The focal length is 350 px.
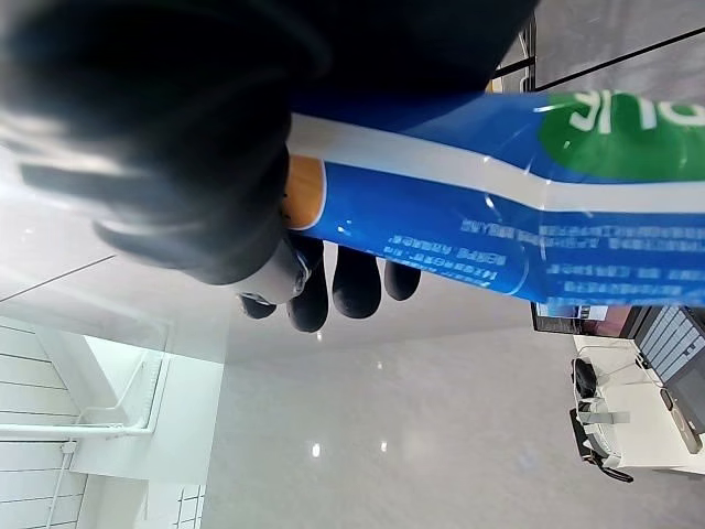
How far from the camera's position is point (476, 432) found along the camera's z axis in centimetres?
125.4

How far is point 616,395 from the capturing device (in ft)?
2.927

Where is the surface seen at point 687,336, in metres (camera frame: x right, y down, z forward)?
(0.574, 0.091, 0.558)

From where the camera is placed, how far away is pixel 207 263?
3.11 inches

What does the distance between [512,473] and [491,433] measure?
13.1 centimetres

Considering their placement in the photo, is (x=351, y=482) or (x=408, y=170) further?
(x=351, y=482)

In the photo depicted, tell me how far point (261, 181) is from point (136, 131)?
0.024 meters

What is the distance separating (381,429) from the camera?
1.394 m

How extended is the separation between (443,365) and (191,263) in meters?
1.410

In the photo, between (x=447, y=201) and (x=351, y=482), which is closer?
(x=447, y=201)

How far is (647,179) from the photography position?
6.5 centimetres

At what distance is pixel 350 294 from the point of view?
11.7 centimetres

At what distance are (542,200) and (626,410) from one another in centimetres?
109.2

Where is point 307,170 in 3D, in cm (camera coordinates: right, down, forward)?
(-0.7, -2.7, 8.4)

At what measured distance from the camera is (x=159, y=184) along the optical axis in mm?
60

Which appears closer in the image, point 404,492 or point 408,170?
point 408,170

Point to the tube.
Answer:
(496, 209)

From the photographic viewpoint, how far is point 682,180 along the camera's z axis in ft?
0.207
